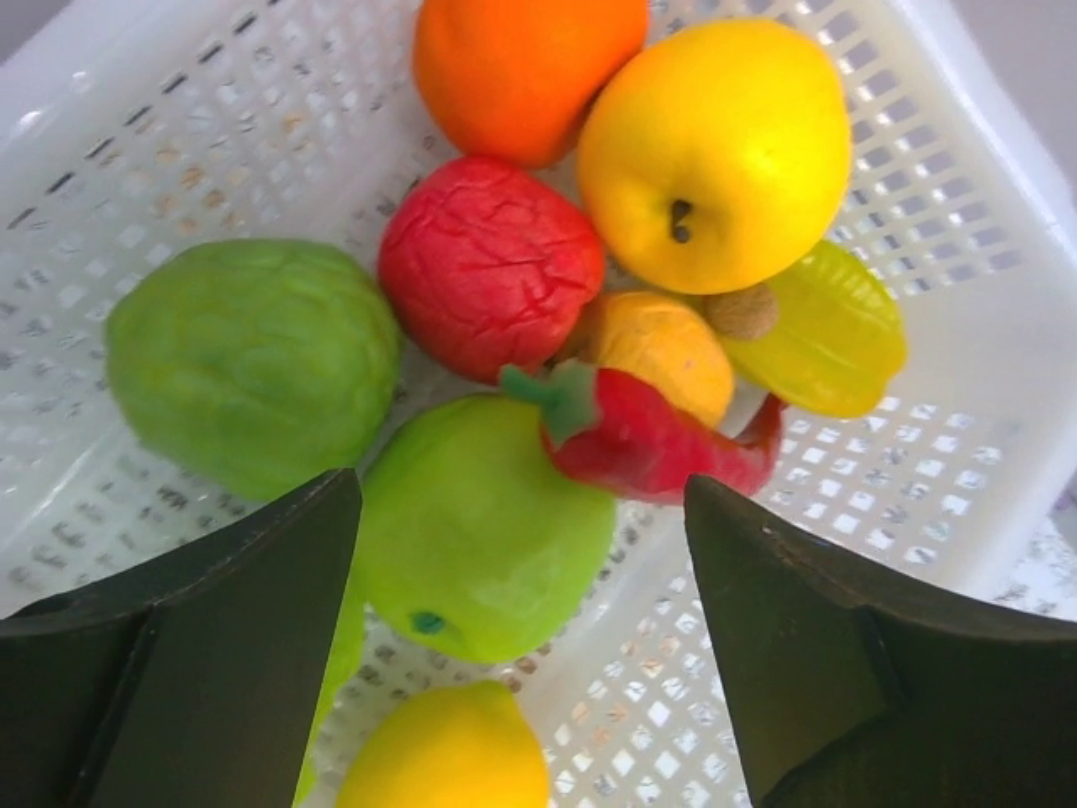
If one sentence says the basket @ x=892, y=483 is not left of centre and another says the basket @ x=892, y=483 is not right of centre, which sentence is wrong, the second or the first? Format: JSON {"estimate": "the second"}
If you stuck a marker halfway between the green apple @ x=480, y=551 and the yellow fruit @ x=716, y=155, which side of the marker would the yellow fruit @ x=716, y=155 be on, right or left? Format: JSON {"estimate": "right"}
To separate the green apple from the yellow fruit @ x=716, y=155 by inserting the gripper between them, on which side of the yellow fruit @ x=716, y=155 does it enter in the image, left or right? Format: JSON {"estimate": "left"}
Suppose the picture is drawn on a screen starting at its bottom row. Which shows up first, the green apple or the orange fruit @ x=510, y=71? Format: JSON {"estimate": "the green apple"}
